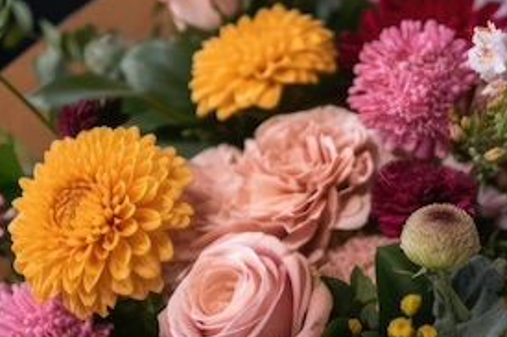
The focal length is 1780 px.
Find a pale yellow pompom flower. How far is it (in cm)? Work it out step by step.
Position in the image: (98, 218)
Endpoints: (43, 299), (153, 137)
Size in the image = √((153 − 43)² + (299 − 137)²) = 196 px
True size ≈ 7.5 cm
Depth = focal length × true size / size in the image = 1780 × 7.5 / 196 = 68.1 cm
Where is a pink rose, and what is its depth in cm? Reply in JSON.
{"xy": [244, 313], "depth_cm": 64.9}
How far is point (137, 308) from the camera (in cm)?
72.7
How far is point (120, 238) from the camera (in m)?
0.67
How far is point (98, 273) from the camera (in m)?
0.67
